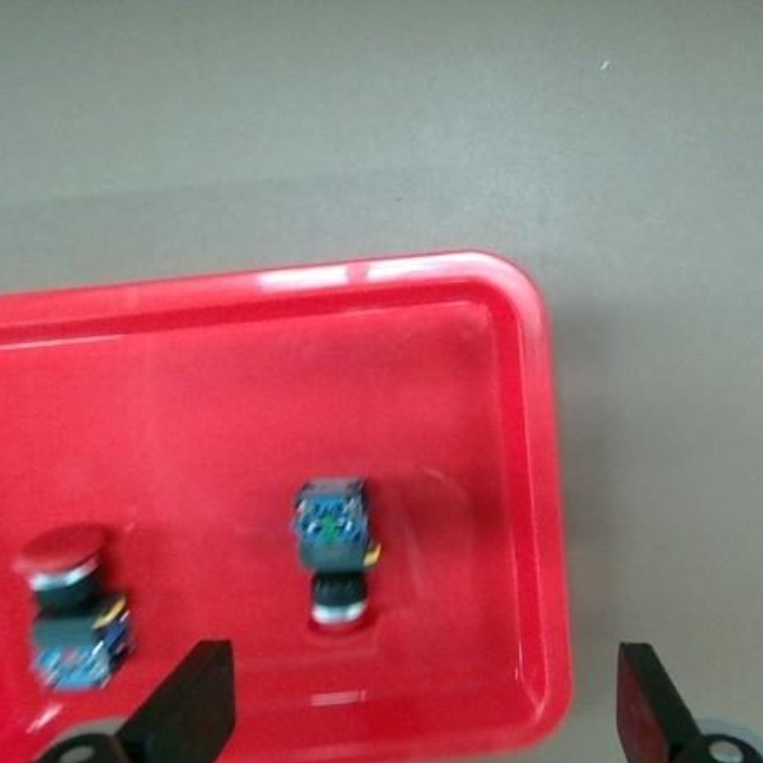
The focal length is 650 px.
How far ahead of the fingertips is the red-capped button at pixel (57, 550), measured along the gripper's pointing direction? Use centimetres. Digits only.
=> 16.0
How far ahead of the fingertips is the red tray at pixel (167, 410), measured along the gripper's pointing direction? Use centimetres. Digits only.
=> 17.2
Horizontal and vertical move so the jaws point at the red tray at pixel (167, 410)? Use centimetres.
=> 14.4 to the left and 4.7 up
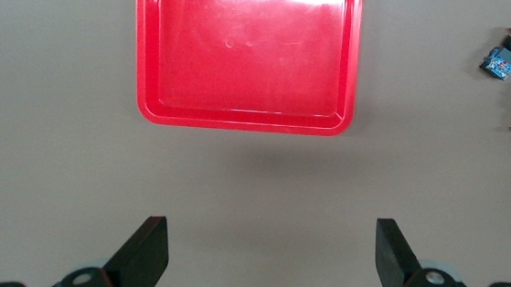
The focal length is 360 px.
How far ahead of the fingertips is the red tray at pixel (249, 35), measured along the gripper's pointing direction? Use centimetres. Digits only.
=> 39.7
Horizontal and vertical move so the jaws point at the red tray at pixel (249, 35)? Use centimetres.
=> 6.2 to the left and 11.6 up
